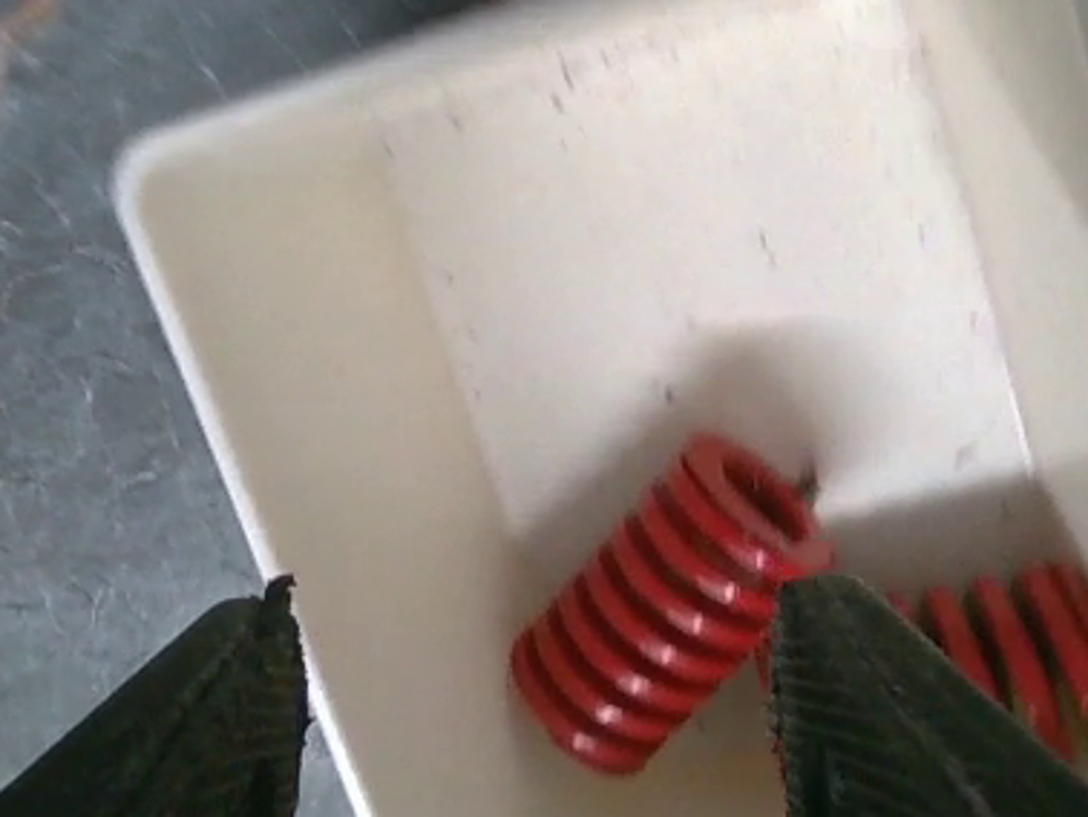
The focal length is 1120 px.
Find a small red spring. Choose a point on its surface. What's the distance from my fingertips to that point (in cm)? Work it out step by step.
Where the fingertips would meet: pixel (509, 645), depth ≈ 9.6 cm
Small red spring: pixel (669, 608), depth ≈ 17.1 cm
Forward = object depth − fingertip depth = 17.1 − 9.6 = 7.5 cm
Right of the fingertips ≈ 2.5 cm
Down from the fingertips ≈ 2.0 cm
Distance = √(forward² + right² + down²) = √(7.5² + 2.5² + 2.0²) = 8.2 cm
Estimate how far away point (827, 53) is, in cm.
17.6
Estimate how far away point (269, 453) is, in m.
0.146
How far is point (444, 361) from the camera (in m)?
0.198
